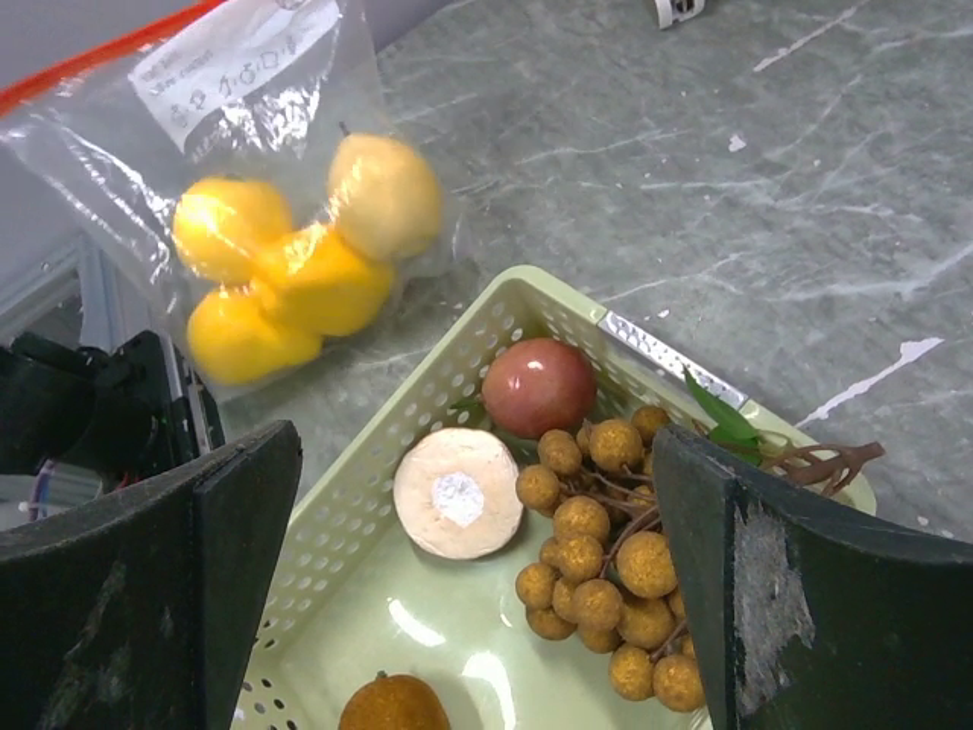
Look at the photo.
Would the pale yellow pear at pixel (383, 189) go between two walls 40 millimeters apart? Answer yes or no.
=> No.
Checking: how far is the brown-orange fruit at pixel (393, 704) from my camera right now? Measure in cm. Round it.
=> 30 centimeters.
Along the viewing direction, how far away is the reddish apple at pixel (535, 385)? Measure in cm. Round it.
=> 33 centimeters.
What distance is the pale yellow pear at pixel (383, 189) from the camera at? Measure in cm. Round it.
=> 36 centimeters.
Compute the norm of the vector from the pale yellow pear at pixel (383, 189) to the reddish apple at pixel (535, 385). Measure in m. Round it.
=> 0.15 meters.
